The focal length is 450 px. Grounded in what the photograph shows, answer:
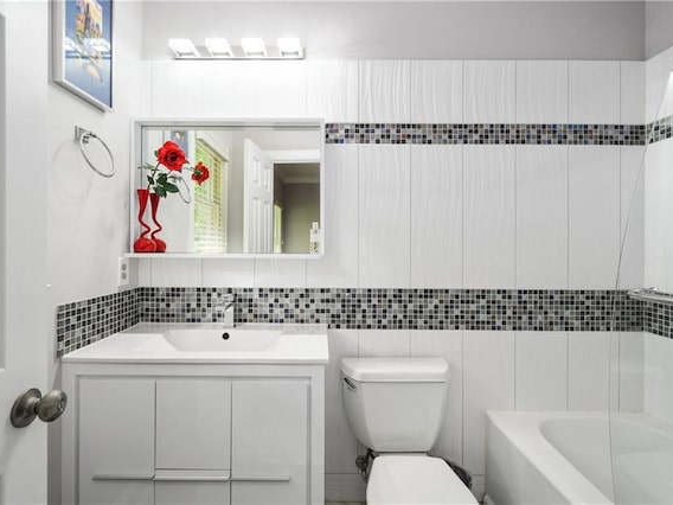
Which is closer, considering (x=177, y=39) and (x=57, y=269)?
(x=57, y=269)

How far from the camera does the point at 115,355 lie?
1.60 m

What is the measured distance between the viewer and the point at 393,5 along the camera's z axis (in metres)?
2.21

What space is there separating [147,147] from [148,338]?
911 millimetres

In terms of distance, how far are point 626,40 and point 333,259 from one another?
1.80 meters

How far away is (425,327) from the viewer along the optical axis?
2184 millimetres

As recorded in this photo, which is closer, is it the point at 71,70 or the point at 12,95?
the point at 12,95

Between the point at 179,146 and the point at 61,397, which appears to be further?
the point at 179,146

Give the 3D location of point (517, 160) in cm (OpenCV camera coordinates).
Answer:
(88, -45, 217)

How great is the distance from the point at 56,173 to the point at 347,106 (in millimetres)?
1285

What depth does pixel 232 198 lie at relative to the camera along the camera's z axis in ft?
6.95

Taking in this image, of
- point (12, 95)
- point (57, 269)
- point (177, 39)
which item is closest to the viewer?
point (12, 95)

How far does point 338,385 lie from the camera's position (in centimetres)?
217

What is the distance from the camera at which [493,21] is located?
2.22 m

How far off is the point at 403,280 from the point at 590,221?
95cm

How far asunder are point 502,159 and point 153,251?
172 centimetres

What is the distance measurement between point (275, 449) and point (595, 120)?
6.81 ft

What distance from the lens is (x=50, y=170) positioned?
151 centimetres

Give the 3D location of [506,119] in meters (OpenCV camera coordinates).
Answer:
(0.83, -0.65, 2.18)

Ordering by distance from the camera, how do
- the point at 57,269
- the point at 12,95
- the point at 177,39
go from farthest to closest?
1. the point at 177,39
2. the point at 57,269
3. the point at 12,95

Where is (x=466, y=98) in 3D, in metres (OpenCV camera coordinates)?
(0.63, -0.75, 2.18)

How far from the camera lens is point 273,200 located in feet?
6.97

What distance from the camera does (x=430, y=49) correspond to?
222cm
